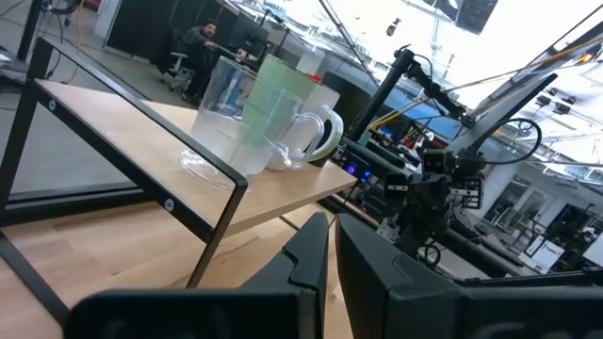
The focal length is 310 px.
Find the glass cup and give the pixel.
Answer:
[226, 119]

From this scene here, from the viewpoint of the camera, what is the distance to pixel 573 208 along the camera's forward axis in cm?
426.3

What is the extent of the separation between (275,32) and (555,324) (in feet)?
17.221

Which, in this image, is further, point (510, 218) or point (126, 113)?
point (510, 218)

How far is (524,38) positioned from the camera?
3684 millimetres

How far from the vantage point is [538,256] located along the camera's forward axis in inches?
174.07

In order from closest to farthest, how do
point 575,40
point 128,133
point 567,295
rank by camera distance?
point 567,295 < point 128,133 < point 575,40

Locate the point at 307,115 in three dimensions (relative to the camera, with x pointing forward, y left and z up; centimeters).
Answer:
(30.8, -0.3, 5.8)

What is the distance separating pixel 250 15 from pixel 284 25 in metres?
0.546

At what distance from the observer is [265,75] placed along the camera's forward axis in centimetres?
30.0

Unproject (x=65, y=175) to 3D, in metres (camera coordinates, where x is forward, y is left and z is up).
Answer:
(1.594, 1.260, -0.013)

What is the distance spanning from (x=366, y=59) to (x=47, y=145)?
13.461 feet

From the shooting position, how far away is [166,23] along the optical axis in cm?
450.4

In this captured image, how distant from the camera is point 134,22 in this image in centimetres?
447.1

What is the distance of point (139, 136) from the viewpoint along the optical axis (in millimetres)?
252

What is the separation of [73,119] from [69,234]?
0.169 m

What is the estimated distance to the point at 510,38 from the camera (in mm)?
3788

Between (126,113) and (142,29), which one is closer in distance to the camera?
(126,113)
